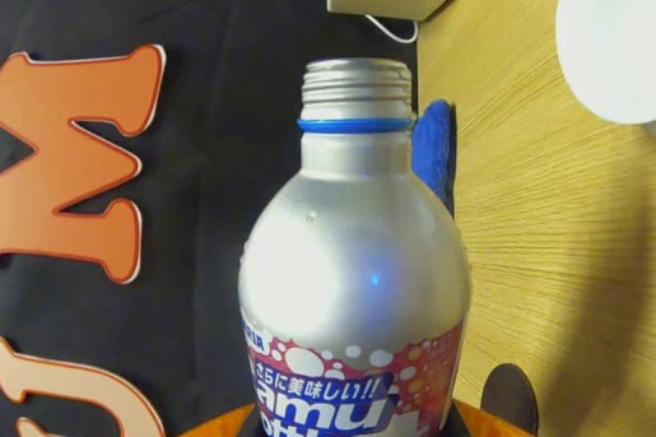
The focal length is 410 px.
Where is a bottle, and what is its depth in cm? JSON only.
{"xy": [353, 273], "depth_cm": 8.4}
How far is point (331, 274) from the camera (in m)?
0.084
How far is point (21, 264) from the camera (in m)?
0.436
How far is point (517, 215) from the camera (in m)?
0.258
